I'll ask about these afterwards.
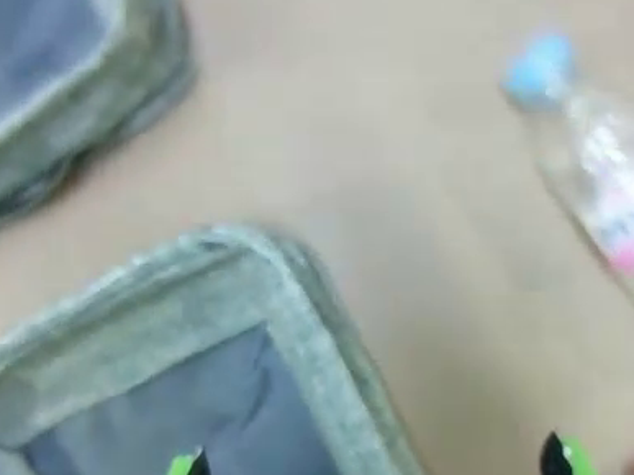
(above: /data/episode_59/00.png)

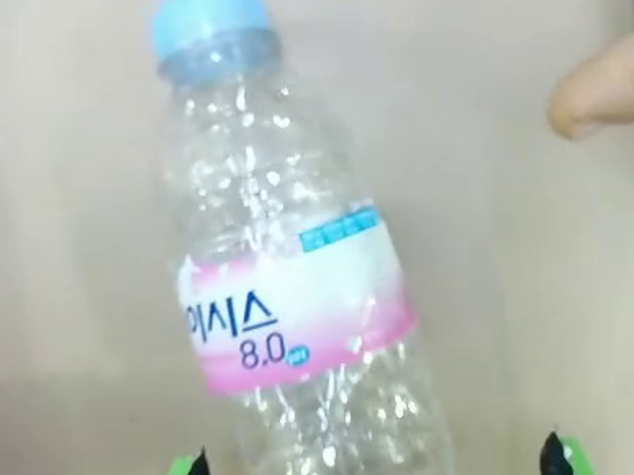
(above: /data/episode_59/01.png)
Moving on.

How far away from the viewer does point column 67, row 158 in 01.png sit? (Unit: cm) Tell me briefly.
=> It's 18.2 centimeters away.
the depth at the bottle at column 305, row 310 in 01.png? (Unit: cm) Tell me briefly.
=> Maybe 12.9 centimeters.
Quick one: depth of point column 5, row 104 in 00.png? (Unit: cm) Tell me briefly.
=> The depth is 30.2 centimeters.
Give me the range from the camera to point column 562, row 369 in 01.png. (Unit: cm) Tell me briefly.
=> It's roughly 18.5 centimeters from the lens.
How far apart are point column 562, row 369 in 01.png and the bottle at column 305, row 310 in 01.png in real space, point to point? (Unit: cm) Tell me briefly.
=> My estimate is 10.5 centimeters.
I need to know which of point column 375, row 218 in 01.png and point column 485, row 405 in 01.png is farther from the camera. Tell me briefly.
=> Point column 485, row 405 in 01.png is the more distant one.
